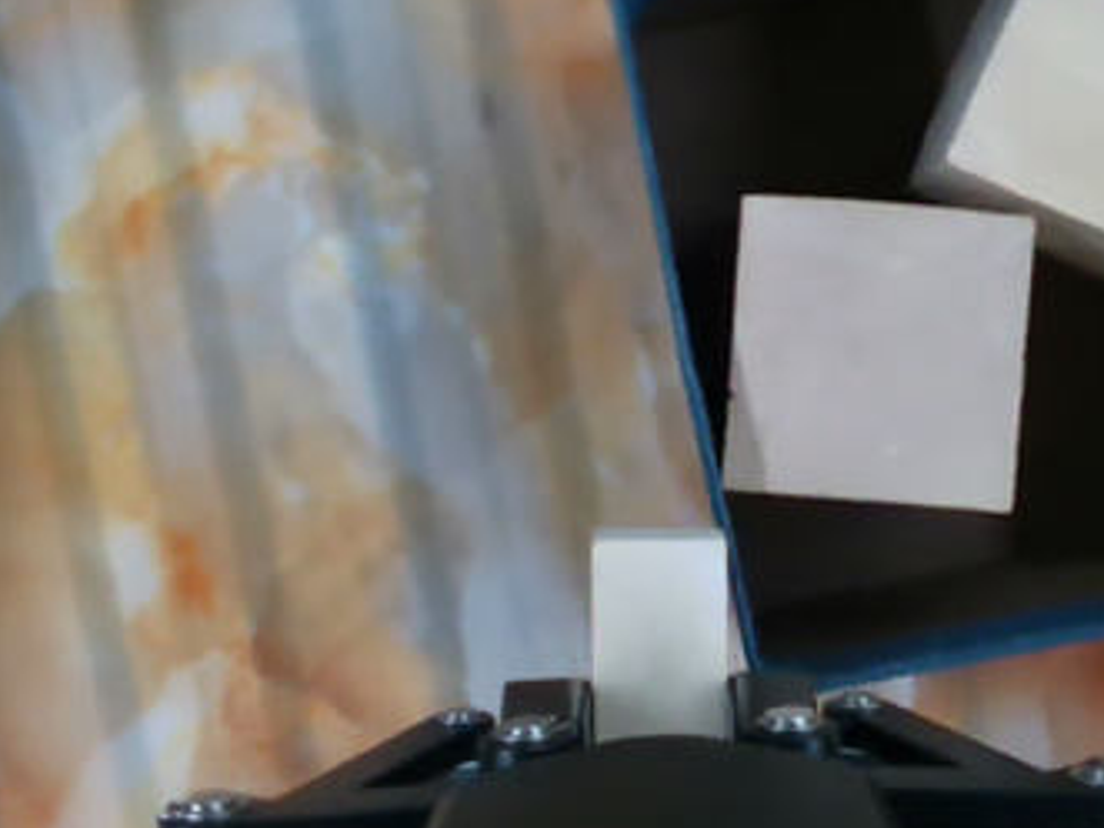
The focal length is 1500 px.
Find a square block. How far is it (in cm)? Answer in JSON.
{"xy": [882, 288], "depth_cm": 29.9}
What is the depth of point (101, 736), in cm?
36.9
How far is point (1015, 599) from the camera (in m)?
0.332
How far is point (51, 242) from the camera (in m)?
0.367
